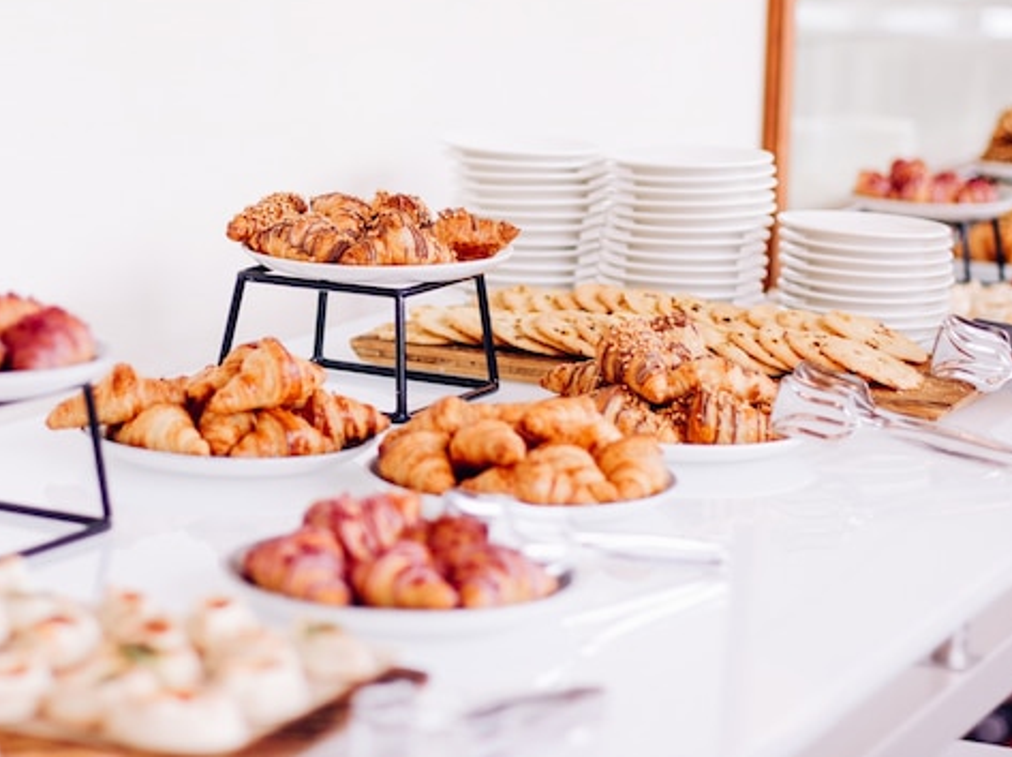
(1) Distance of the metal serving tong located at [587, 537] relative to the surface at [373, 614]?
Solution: About 0.27 m.
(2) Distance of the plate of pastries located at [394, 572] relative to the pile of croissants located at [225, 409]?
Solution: About 0.44 m.
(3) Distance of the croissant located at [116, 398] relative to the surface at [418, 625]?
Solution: About 0.52 m.
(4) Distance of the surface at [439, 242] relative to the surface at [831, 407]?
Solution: About 0.41 m.
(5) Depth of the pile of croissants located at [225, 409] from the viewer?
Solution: About 2.33 m.
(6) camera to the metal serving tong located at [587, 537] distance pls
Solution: About 2.12 m.
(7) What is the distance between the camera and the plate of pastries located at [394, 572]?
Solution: About 1.93 m.
